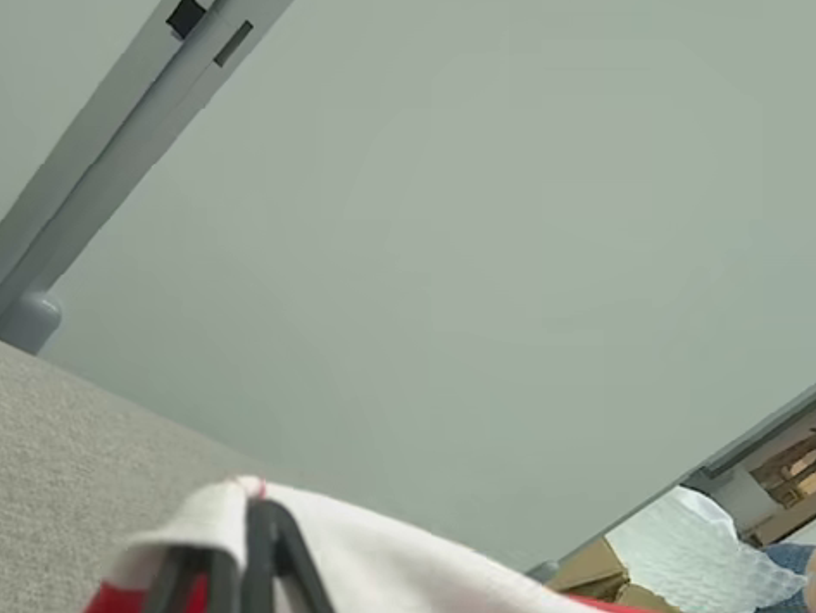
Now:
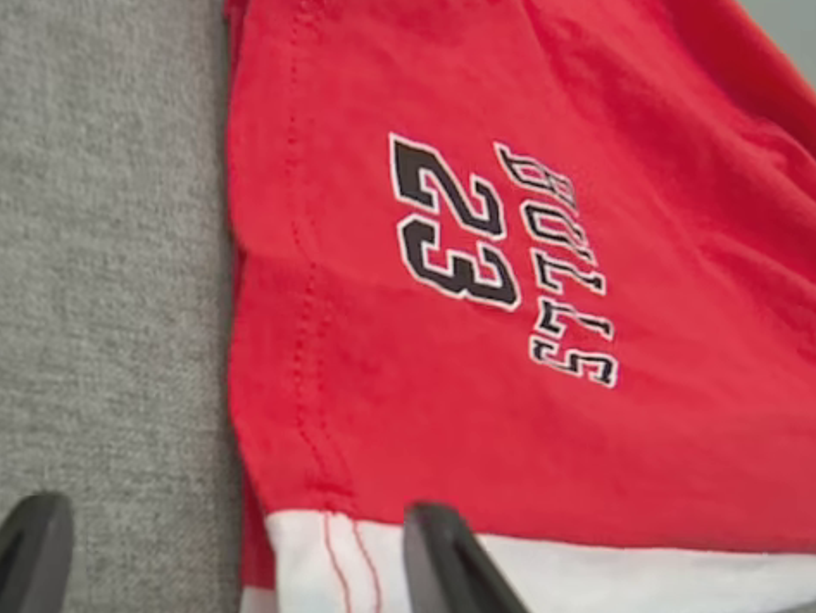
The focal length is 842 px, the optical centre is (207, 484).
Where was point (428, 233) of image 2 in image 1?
out of view
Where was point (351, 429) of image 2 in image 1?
out of view
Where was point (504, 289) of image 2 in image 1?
out of view
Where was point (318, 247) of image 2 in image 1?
out of view
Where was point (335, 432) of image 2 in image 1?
out of view
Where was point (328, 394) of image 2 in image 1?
out of view
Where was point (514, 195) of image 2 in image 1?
out of view
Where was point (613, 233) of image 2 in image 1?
out of view
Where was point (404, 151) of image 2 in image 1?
out of view
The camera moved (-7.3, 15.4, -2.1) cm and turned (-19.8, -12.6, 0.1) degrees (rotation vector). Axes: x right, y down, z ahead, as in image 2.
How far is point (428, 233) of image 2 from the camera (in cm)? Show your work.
In image 1: out of view, so can't triangulate
Depth by eye ~ 15.7 cm
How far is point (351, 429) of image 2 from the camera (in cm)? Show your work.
In image 1: out of view, so can't triangulate
Depth by eye ~ 13.5 cm
